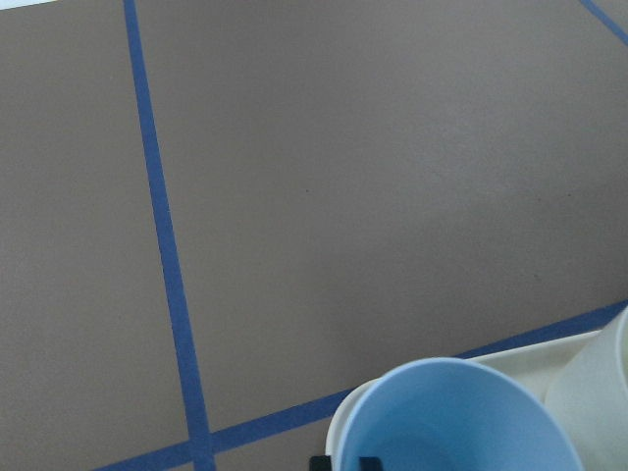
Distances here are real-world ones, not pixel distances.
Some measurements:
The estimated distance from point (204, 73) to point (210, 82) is 1.3 centimetres.
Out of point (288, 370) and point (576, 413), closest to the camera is point (576, 413).
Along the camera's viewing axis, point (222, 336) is 24.8 centimetres out.
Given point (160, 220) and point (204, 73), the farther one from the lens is point (204, 73).
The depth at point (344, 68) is 36.3 centimetres.
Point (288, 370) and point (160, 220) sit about 12.5 centimetres from each other.
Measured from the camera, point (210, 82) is 35.2 centimetres away.
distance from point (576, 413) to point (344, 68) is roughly 28.5 centimetres
